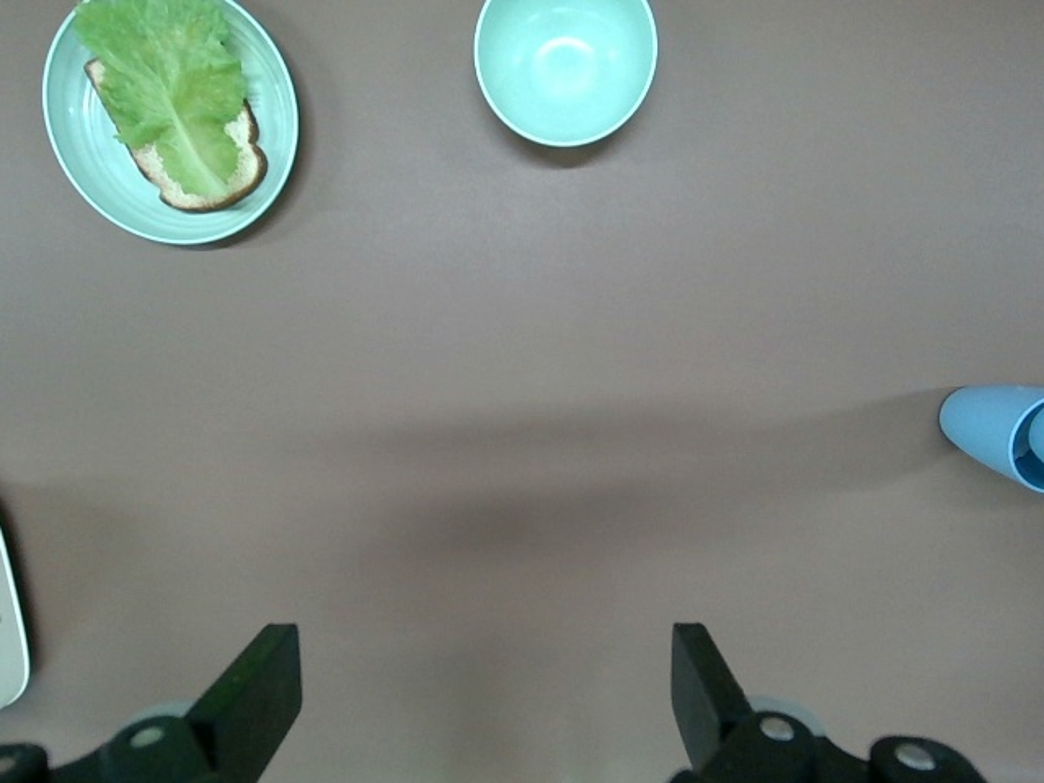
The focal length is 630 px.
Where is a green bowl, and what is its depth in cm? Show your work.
Position in the image: (563, 66)
Edges: (477, 73), (653, 73)
Size in the image = 653 − 477 = 176 px
True size ≈ 13.6 cm
Depth = focal length × true size ÷ size in the image = 630 × 13.6 ÷ 176 = 48.7 cm
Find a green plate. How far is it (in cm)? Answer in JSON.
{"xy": [95, 162], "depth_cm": 51.7}
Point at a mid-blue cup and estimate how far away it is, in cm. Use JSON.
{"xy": [987, 420], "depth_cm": 50.5}
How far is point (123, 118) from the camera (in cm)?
49.2
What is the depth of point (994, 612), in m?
0.608
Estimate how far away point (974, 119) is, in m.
0.524
